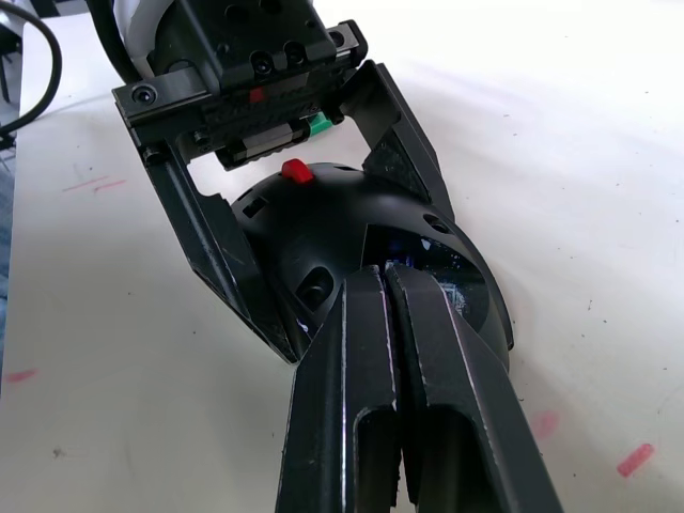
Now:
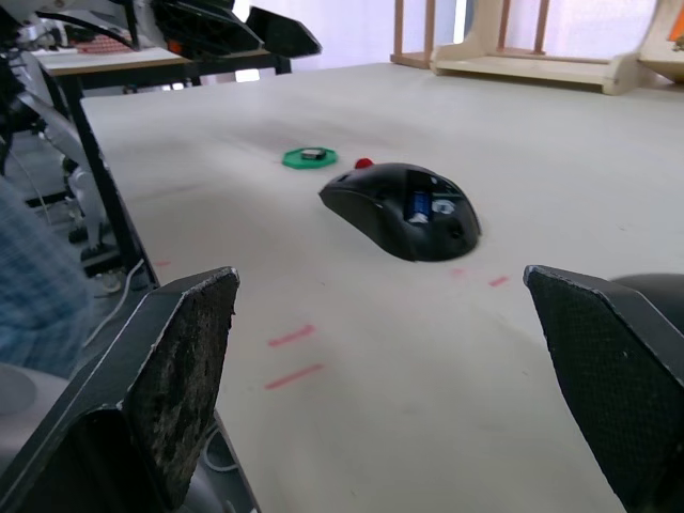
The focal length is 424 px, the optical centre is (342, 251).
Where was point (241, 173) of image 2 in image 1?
hidden
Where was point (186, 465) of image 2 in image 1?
on the gripper
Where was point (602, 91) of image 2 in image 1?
out of view
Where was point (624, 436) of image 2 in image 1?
on the gripper
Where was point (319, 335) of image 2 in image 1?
out of view
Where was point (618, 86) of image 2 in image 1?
out of view
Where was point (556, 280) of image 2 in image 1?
on the gripper
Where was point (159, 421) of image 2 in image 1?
on the gripper
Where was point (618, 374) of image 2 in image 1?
on the gripper
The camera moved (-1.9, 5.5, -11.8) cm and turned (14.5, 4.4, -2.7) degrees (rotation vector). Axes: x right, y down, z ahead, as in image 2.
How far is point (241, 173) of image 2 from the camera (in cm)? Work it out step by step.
In image 1: hidden, so can't triangulate
Depth by eye ≈ 35.1 cm
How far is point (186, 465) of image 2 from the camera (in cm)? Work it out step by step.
In image 1: it moves with the camera, so can't triangulate
Depth by eye ≈ 6.9 cm
